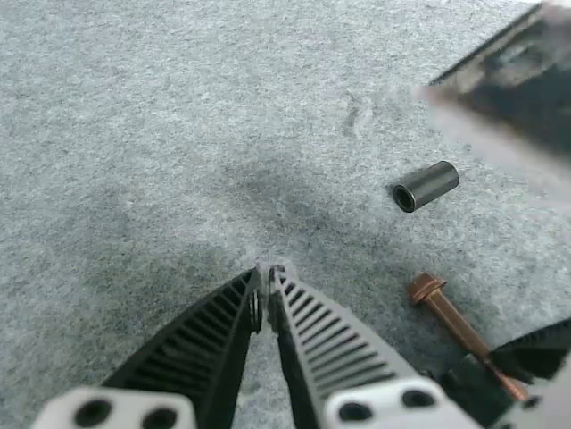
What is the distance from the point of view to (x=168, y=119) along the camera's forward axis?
29.4 cm

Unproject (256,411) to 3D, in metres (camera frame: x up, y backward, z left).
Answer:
(-0.084, -0.173, 0.013)

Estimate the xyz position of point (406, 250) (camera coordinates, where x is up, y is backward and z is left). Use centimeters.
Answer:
(-1.9, -21.7, -6.5)

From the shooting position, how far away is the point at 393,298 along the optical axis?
20.1 cm

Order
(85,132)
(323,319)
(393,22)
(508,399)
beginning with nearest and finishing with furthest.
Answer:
(323,319)
(508,399)
(85,132)
(393,22)

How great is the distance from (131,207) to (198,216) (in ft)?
0.141

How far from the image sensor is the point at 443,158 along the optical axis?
0.256 metres

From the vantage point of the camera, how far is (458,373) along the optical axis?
17.0 centimetres

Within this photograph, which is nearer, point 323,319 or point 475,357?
point 323,319

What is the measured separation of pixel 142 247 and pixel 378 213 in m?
0.136

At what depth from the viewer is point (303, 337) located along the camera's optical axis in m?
0.098

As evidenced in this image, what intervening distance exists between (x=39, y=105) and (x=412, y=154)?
11.05 inches

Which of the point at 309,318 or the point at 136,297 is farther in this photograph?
the point at 136,297

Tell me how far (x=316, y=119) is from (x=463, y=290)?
150 millimetres

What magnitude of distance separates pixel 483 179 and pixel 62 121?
29.4 cm

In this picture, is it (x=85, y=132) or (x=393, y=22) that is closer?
(x=85, y=132)

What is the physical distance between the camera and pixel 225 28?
36.6 centimetres

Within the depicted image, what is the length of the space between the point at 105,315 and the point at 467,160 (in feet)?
0.745

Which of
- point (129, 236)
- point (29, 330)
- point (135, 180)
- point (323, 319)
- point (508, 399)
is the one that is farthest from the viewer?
point (135, 180)

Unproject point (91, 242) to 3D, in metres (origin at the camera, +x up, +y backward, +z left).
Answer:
(-0.015, -0.230, 0.111)

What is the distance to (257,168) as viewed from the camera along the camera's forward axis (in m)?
0.260

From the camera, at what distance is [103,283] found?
214 millimetres

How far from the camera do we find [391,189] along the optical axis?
0.799 ft
